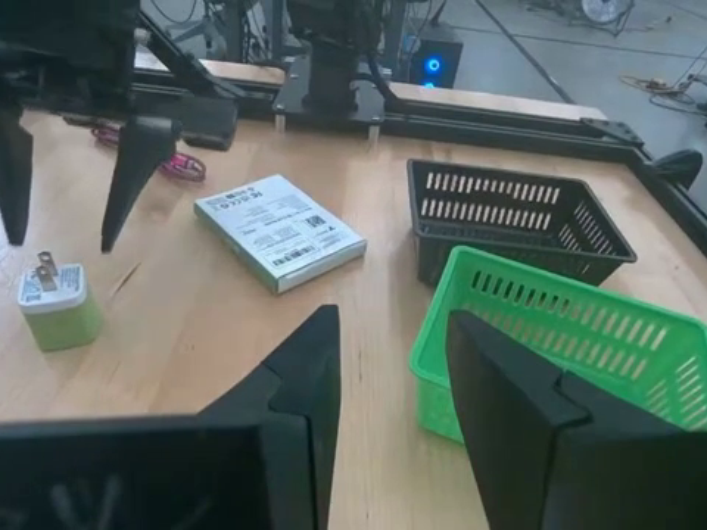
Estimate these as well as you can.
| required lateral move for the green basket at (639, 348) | right |
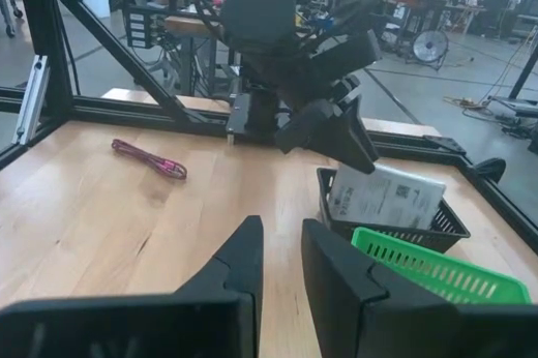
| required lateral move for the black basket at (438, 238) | right |
